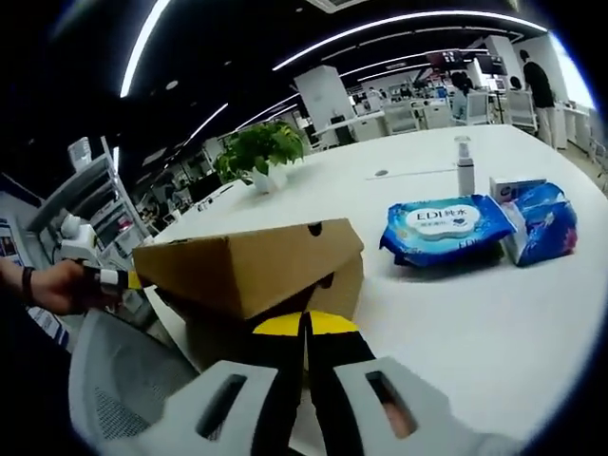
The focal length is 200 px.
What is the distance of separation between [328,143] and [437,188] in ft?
14.732

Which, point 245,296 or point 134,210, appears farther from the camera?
point 134,210

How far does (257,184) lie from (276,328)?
76.6cm

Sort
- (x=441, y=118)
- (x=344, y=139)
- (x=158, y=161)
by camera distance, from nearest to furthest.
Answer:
(x=441, y=118)
(x=344, y=139)
(x=158, y=161)

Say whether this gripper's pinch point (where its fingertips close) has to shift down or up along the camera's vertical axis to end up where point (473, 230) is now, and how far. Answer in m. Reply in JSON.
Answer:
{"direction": "up", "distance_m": 0.048}

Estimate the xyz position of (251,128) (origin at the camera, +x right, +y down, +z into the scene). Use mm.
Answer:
(-195, -349, 654)

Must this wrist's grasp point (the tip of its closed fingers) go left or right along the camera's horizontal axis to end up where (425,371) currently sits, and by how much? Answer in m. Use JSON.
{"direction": "right", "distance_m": 0.096}

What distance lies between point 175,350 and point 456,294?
1.386 ft

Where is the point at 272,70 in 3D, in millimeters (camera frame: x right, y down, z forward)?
(-765, -3598, 3637)

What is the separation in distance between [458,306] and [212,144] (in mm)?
6686

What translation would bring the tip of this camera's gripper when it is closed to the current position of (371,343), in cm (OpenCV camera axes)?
(5.7, 6.5, 4.2)

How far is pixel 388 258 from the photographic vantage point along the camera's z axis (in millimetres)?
262

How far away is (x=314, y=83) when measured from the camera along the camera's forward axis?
456.4cm

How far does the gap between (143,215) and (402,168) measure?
613.5 cm

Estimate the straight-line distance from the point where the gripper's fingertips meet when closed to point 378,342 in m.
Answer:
0.098

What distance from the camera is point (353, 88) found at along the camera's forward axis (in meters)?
5.334

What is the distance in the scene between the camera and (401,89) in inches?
186.97

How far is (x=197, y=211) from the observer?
1267 mm

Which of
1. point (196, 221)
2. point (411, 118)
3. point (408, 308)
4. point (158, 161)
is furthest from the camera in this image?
point (158, 161)

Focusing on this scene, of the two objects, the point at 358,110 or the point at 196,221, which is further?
the point at 358,110

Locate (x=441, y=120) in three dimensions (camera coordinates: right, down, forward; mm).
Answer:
(1919, -1470, 2055)

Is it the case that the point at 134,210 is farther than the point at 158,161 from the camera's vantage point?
No

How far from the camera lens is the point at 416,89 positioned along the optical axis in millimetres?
4465

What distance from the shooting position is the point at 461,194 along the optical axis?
25.2 cm

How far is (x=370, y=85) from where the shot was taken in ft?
16.613

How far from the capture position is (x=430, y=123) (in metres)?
2.173

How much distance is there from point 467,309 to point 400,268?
0.359 ft
